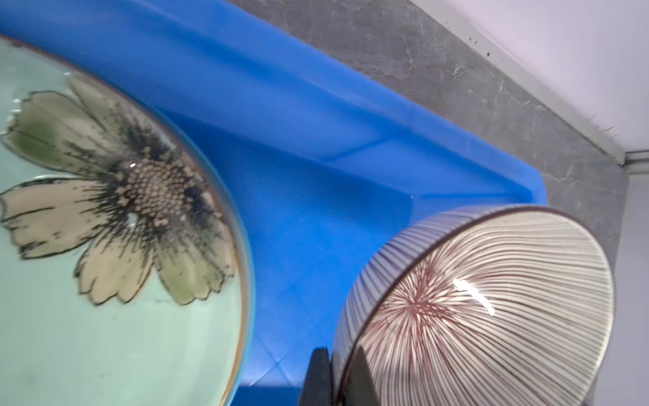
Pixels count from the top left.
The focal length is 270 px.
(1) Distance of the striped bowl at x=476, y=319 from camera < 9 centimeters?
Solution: nope
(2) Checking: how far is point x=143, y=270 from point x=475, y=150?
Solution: approximately 164 millimeters
